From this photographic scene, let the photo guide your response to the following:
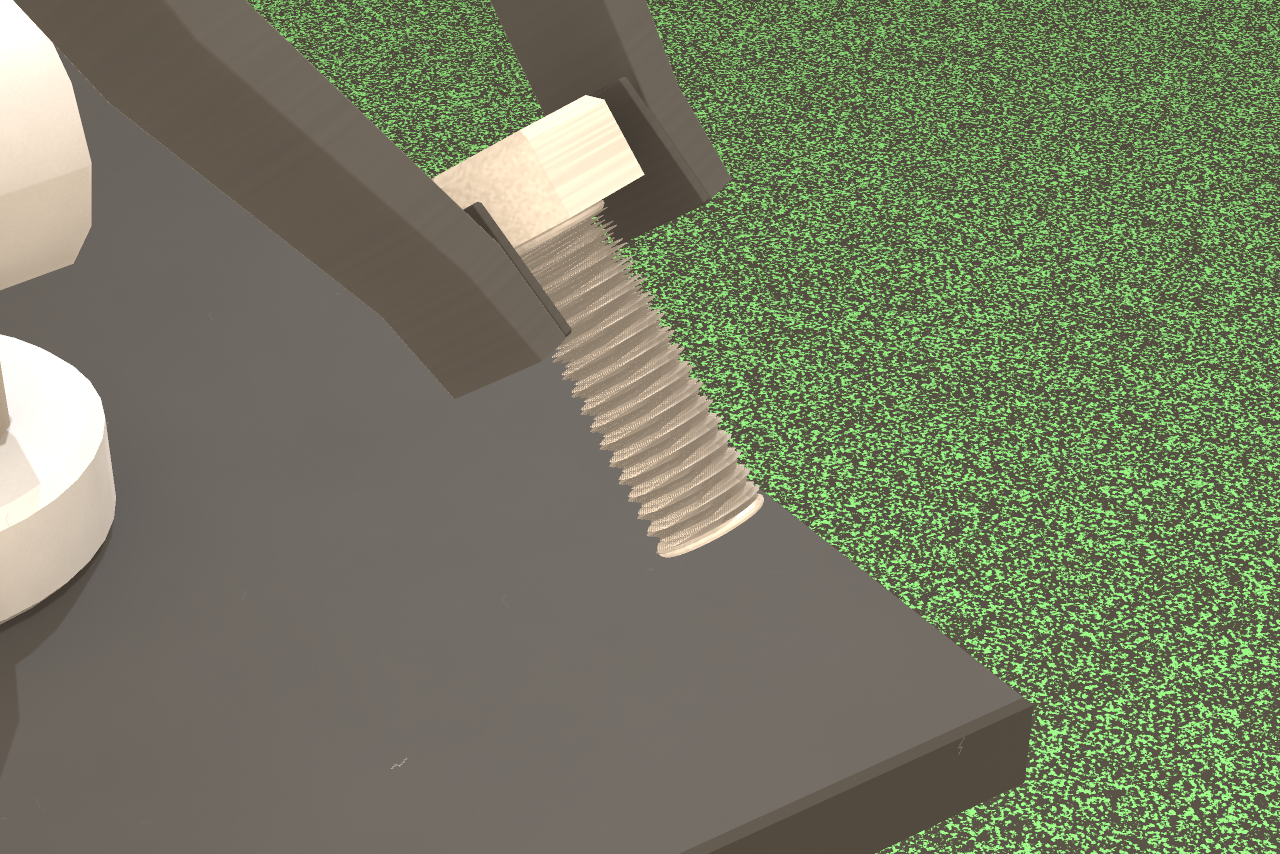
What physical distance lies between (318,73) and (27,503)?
1.053ft

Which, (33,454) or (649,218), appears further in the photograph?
(33,454)

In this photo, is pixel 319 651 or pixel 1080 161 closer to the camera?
pixel 319 651

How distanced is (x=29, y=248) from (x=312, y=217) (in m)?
0.287

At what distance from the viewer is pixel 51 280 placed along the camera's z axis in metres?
0.810

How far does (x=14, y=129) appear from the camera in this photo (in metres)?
0.606

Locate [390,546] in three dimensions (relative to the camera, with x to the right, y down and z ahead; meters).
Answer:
(-0.070, 0.034, 0.680)

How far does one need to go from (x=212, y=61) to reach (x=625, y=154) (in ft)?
0.231

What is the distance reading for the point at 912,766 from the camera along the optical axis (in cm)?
60.6

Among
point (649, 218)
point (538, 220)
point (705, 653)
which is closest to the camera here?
point (538, 220)

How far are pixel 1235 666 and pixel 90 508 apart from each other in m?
1.593

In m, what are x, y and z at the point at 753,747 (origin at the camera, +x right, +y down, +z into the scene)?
(0.028, 0.080, 0.606)

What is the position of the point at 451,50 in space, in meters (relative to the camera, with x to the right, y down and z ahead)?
(-0.250, -0.500, 3.216)

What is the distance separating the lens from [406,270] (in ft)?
1.186

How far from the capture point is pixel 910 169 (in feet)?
9.573

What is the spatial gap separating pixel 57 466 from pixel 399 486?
0.103 metres

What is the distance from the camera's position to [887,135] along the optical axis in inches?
118.03

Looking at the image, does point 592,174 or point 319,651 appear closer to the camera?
point 592,174

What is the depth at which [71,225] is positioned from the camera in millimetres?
630

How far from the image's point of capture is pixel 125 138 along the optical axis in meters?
0.903

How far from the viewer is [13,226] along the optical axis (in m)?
0.616

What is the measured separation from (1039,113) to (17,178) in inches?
100.55

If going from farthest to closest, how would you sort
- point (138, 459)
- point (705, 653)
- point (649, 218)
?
1. point (138, 459)
2. point (705, 653)
3. point (649, 218)
